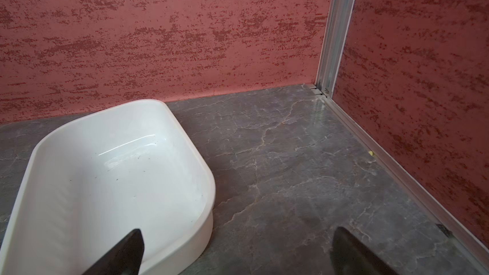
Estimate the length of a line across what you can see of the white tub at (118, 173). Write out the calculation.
Actual span ≈ 17.8 cm
Opposite edges: (14, 205), (214, 200)
Apparent span = sqrt((214 - 14)^2 + (205 - 200)^2) = 200 px
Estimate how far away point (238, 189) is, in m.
0.24
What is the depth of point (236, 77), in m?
0.46
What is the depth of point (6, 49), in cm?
37.0
